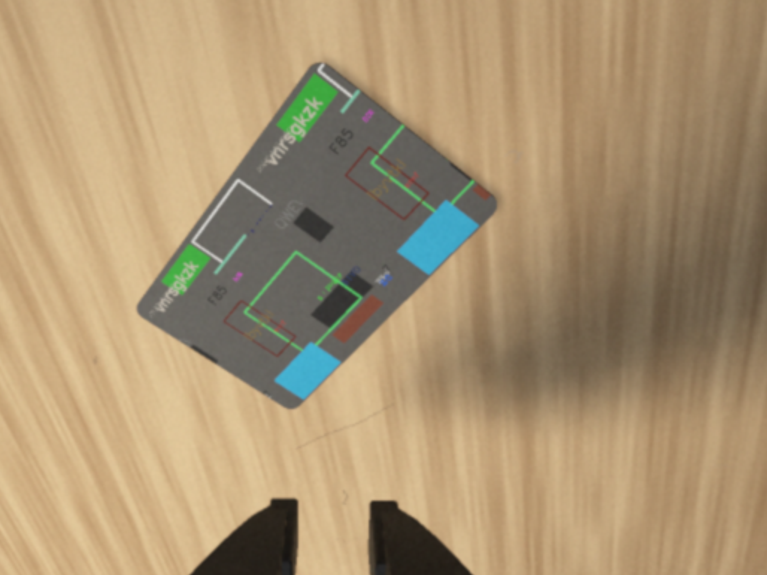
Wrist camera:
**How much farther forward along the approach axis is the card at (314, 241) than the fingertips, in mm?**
roughly 10 mm

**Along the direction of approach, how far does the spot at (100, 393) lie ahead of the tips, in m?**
roughly 0.035 m

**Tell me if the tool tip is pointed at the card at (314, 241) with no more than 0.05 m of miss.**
no

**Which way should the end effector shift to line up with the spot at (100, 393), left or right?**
left

